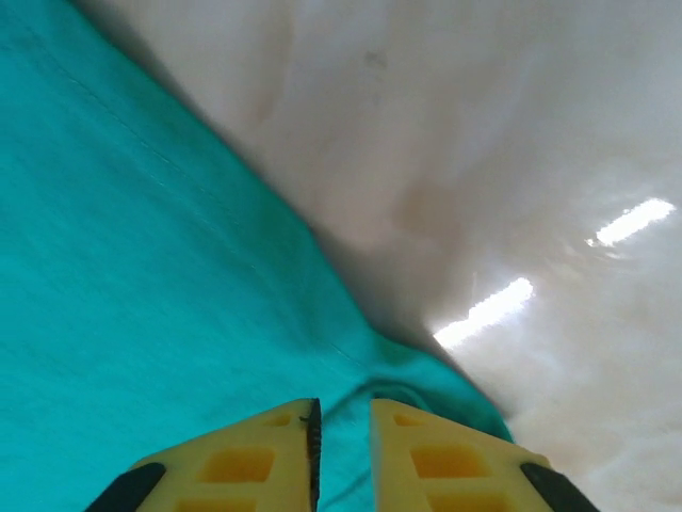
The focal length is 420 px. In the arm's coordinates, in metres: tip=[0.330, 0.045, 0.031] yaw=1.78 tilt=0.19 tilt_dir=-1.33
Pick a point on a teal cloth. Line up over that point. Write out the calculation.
Teal cloth: at (176, 306)
Going straight down, the gripper lands at: (357, 361)
Gap right in the image: about -0.050 m
Gap up in the image: about 0.011 m
Image right, in the arm's axes = (cos(yaw), sin(yaw)) = (cos(1.78), sin(1.78)) = (-0.208, 0.978)
Image up, in the arm's axes = (-sin(yaw), cos(yaw)) = (-0.978, -0.208)
Move = gap right * image right + gap up * image up = -0.050 * (-0.208, 0.978) + 0.011 * (-0.978, -0.208) = (0.000, -0.051) m
Goal = tip + move = (0.330, 0.045) + (0.000, -0.051) = (0.330, -0.006) m
Length of the move = sqrt(0.000^2 + (-0.051)^2) = 0.051 m
Lined up already (within 0.02 m)? 0.051 >= 0.02, so no
